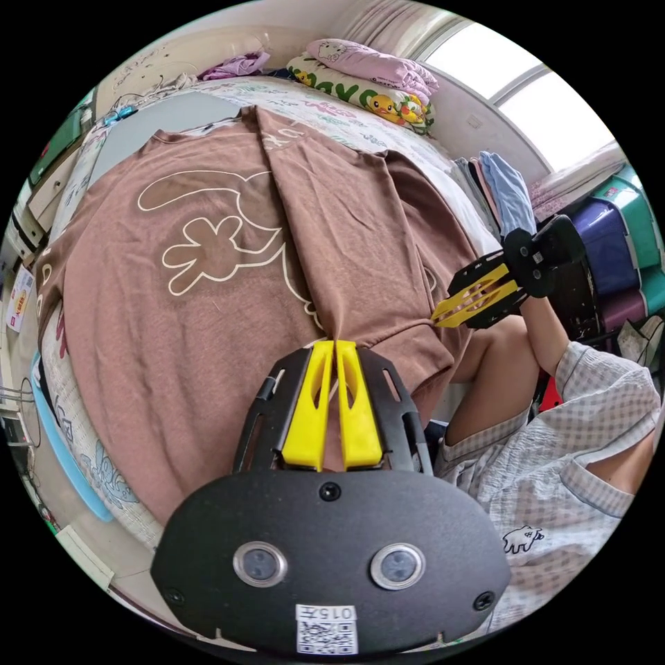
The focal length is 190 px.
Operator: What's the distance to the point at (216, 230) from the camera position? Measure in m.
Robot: The depth is 0.264 m.
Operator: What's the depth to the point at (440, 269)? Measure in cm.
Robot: Depth: 44.4 cm.
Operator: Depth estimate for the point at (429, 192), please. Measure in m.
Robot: Somewhere near 0.438 m.
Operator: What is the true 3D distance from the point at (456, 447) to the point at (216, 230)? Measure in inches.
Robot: About 36.7 in, straight-line.
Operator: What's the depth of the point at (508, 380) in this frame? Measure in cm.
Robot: The depth is 47.6 cm.
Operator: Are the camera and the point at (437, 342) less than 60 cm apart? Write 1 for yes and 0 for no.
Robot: 1
